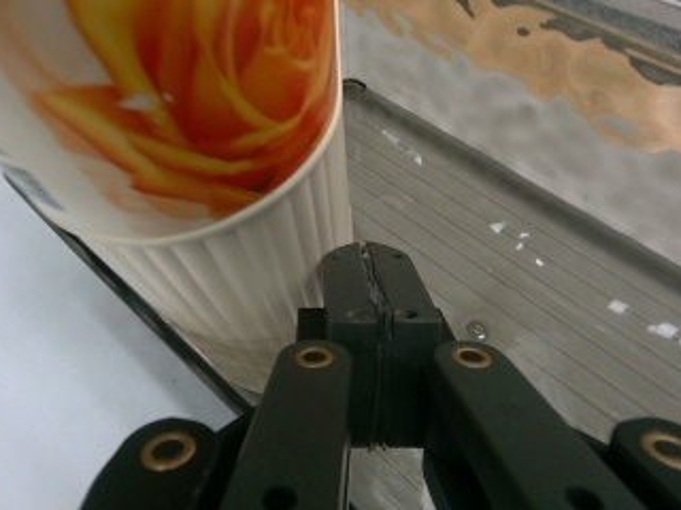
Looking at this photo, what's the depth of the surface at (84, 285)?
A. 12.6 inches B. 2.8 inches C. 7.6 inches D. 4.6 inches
C
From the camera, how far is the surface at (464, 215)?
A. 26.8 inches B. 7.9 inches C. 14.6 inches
B
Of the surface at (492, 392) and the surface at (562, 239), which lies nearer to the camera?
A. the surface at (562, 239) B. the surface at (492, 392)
B
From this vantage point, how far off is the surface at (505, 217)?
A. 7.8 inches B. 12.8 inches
A
